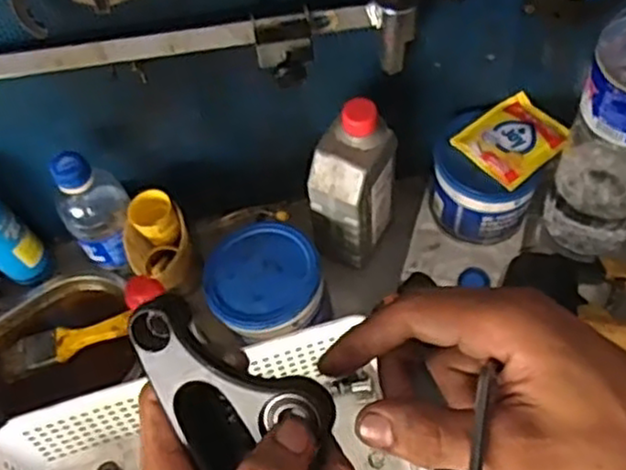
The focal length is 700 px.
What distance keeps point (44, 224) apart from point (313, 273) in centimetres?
29.4

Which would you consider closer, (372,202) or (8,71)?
(8,71)

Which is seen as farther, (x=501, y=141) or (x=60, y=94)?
(x=501, y=141)

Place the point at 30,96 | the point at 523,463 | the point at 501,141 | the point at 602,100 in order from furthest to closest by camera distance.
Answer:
the point at 501,141
the point at 30,96
the point at 602,100
the point at 523,463

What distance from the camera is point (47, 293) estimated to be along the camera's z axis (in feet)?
2.362

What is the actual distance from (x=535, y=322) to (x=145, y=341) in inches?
6.14

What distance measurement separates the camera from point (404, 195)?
0.743m

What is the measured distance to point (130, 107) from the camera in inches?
24.50

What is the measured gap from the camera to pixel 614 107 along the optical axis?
1.705 ft

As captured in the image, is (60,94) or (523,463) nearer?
(523,463)

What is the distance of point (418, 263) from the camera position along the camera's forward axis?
70.8 cm

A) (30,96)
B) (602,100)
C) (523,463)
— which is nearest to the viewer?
(523,463)

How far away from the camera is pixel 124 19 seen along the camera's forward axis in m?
0.544

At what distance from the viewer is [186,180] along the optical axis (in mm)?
738

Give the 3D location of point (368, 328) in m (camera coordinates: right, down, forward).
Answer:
(0.024, 0.040, 0.298)

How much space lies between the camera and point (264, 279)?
0.615 m

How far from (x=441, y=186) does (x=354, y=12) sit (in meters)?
0.199

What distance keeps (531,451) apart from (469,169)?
0.425 m

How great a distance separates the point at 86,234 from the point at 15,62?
177mm

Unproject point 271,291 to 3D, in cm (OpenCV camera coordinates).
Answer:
(-3.5, 4.9, 60.8)

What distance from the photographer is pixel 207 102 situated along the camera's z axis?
0.627 meters

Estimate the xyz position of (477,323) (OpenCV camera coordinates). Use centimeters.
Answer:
(6.6, 3.5, 27.6)

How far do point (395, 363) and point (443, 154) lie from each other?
391mm
